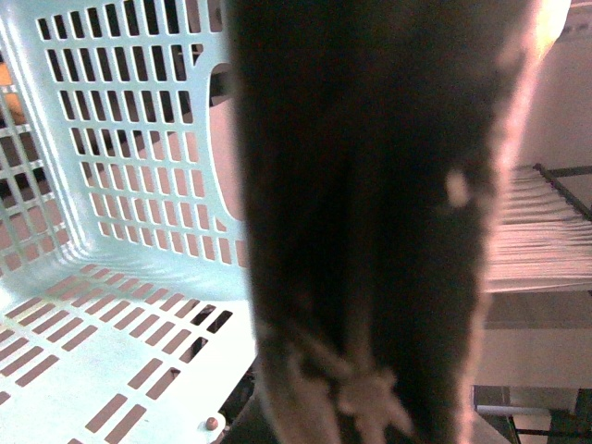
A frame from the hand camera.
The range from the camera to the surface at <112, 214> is 200mm.
